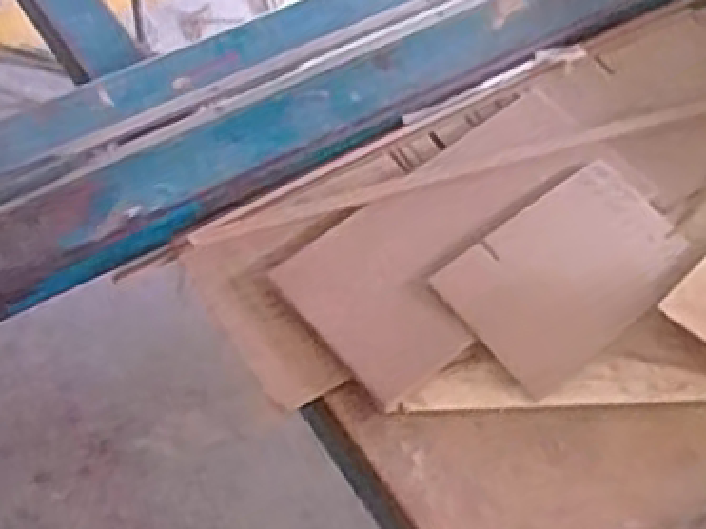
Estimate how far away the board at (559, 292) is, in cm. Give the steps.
Edge pixels: (482, 344), (648, 199)
Physical size ≈ 15.2 cm
Apparent size = √((648 − 482)² + (344 − 199)²) = 220 px
Focal length ≈ 1080 px
Depth = focal length × physical size ÷ apparent size = 1080 × 15.2 ÷ 220 = 74.6 cm
